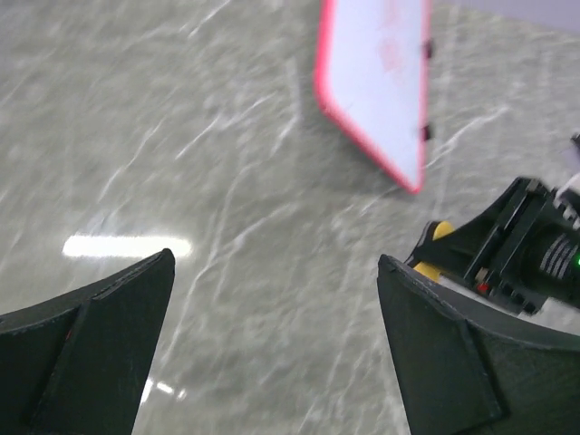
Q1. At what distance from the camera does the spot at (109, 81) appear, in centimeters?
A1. about 44.3 cm

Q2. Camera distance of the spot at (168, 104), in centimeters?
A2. about 45.7 cm

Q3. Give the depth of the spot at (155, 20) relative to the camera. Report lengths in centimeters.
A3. about 47.5 cm

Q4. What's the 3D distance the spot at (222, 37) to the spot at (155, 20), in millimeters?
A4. about 91 mm

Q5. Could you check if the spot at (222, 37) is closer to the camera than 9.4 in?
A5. no

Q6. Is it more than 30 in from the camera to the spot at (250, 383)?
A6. no

